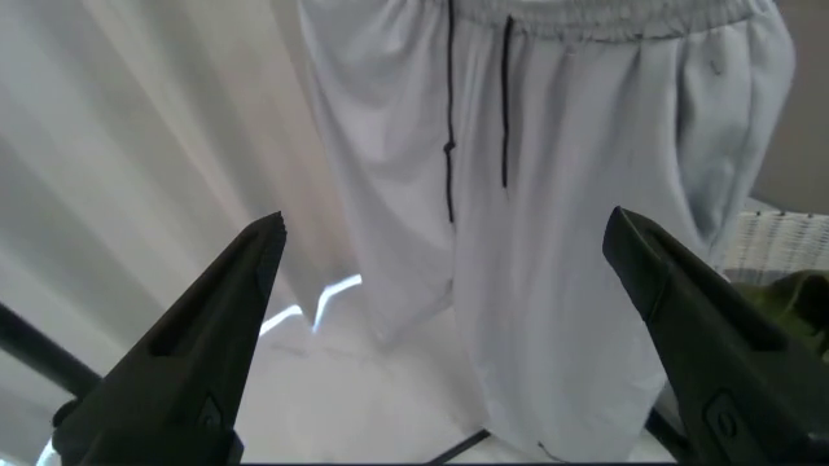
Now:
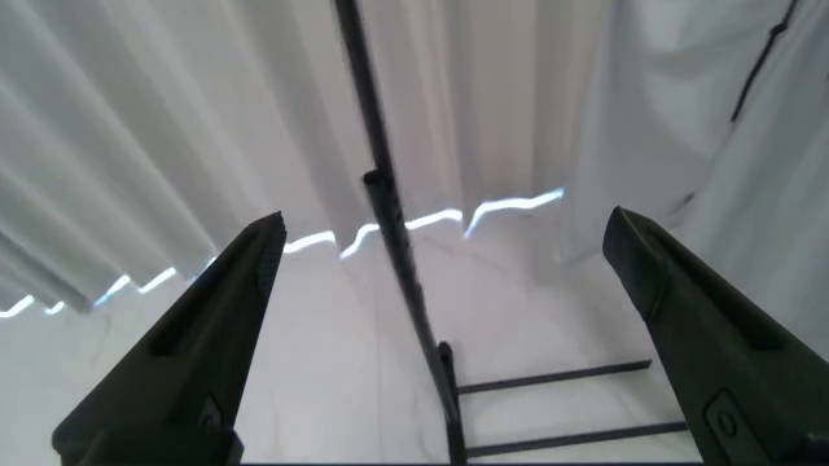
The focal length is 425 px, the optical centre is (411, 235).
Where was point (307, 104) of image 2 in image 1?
[72, 247]
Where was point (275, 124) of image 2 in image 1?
[32, 282]
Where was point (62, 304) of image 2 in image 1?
out of view
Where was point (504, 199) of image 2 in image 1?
[345, 279]
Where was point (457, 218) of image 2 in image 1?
[300, 313]
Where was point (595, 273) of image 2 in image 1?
[447, 331]
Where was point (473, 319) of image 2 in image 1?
[338, 423]
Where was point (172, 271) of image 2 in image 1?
out of view
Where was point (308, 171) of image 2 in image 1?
[99, 320]
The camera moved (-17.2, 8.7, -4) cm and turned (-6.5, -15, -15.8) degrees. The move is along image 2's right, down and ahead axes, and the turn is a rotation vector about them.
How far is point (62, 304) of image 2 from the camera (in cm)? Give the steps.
Match in image 1: out of view, so can't triangulate
Estimated depth ≈ 144.3 cm
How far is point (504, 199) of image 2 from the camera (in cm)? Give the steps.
Match in image 1: (345, 279)
Lens distortion: small
Without the rotation = (345, 279) rotated by (6.5, 15, 15.8) degrees = (453, 227)
Disparity in x = 453 - 504 = -51 px
Pixels from centre = 453 - 411 = 42 px
Depth = (focal length · move right - pixels from centre · move ahead) / disparity = (425 · (-17.2) - 42 · (-4)) / (-51) = (-7310 - (-168)) / (-51) = -7142 / (-51) = 140.0 cm
